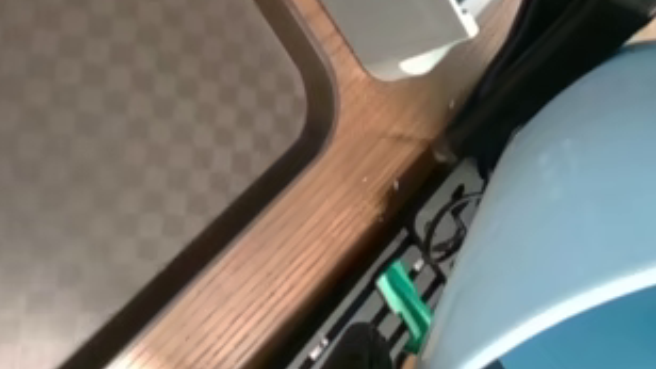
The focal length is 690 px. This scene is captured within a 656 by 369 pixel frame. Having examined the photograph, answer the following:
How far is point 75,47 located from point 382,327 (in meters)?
0.247

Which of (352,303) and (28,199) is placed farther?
(352,303)

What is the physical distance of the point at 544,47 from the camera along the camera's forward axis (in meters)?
0.120

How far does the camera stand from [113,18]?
14.35 inches

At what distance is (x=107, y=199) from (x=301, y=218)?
12.0 cm

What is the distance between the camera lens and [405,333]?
18.25 inches

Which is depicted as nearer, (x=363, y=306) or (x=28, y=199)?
(x=28, y=199)

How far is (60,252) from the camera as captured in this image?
1.172 feet

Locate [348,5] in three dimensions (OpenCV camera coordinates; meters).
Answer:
(0.013, -0.112, 0.424)

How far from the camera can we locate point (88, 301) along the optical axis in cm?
36.6

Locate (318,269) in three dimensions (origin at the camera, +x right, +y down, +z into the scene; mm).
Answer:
(-5, 53, 448)

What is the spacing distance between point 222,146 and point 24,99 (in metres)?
0.105

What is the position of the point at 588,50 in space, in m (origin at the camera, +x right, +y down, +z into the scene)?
(0.045, -0.023, 0.114)

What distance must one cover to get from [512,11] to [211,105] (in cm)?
27.9

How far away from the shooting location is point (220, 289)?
1.347 ft

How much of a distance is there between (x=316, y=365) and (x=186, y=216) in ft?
0.390

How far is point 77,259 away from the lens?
36.2 cm

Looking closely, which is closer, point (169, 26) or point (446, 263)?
point (169, 26)

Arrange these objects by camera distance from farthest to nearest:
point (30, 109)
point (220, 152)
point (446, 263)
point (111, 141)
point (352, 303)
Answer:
point (446, 263) > point (352, 303) > point (220, 152) > point (111, 141) > point (30, 109)

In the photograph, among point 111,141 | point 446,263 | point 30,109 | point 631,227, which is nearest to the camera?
point 631,227

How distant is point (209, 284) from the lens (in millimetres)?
407

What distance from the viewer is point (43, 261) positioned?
35.3 cm

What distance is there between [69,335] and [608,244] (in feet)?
1.120
